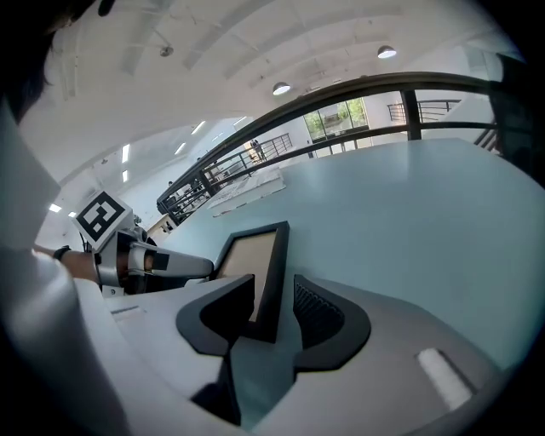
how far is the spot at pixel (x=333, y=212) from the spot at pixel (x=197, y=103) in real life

About 381.3cm.

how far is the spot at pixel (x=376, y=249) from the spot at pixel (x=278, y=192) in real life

About 25.8cm.

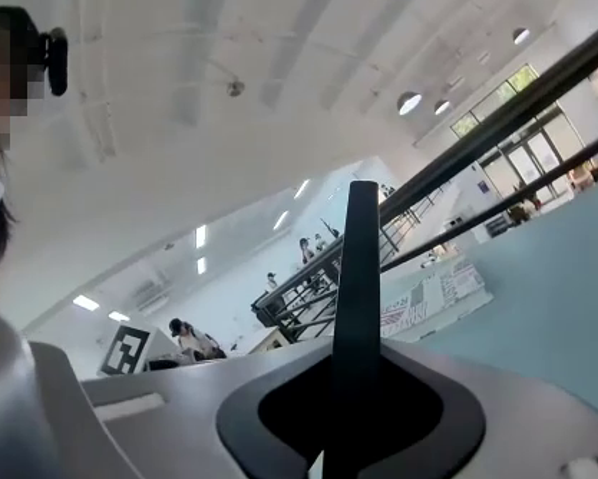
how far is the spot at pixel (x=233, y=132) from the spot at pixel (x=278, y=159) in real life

About 81.2cm.

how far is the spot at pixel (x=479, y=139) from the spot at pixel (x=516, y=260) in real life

About 34.3cm.

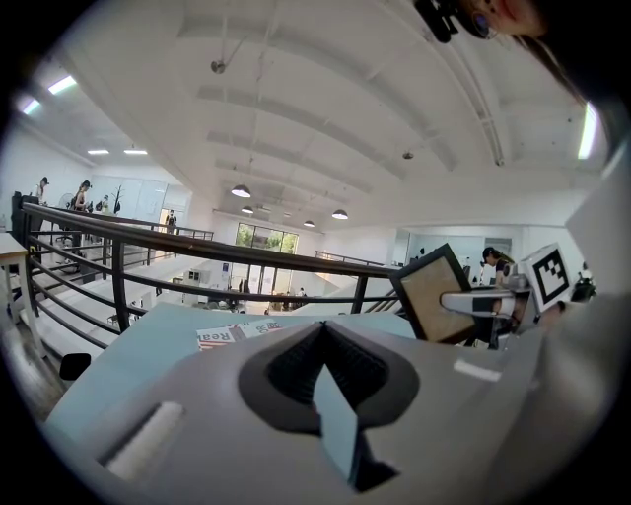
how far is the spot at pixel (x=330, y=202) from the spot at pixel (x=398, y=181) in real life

About 265.0cm.

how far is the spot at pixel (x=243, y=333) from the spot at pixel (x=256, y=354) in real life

About 40.2cm.

